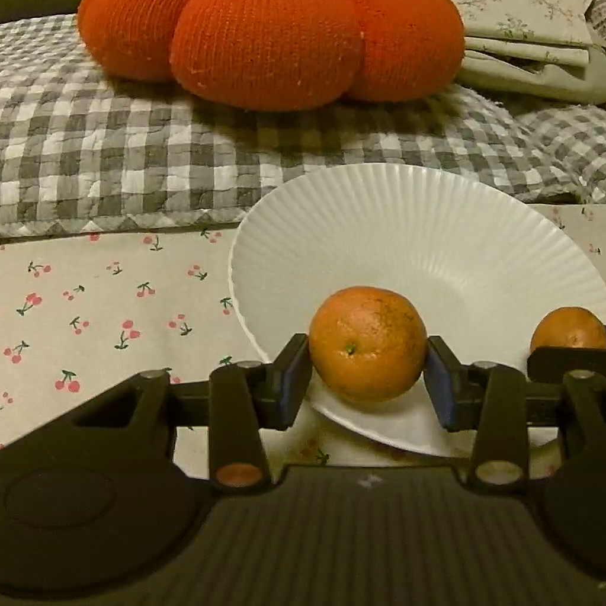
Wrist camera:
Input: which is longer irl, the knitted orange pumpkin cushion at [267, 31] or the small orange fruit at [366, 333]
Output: knitted orange pumpkin cushion
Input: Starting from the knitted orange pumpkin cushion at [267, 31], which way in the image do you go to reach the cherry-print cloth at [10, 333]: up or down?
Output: down
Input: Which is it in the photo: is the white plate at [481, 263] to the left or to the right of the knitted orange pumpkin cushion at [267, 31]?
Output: right
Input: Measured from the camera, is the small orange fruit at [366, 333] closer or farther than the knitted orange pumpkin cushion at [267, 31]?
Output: closer
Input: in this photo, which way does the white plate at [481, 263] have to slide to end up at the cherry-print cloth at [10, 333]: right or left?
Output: left
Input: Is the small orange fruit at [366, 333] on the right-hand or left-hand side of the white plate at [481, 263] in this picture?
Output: left
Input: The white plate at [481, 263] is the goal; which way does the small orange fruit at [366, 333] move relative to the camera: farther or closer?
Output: farther
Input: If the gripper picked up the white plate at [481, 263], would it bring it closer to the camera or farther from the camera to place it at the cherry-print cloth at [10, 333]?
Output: closer
